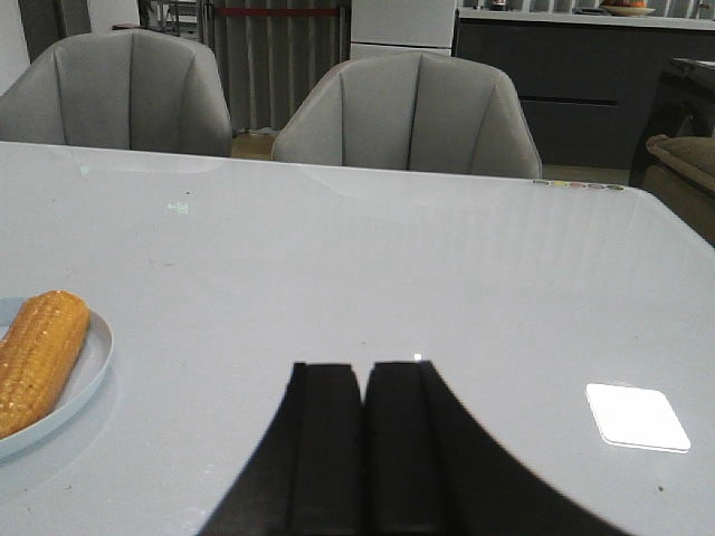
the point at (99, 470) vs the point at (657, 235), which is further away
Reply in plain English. It would be the point at (657, 235).
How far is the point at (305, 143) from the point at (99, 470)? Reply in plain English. Somewhere around 76.2 cm.
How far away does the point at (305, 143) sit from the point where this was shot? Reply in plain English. Around 100.9 cm.
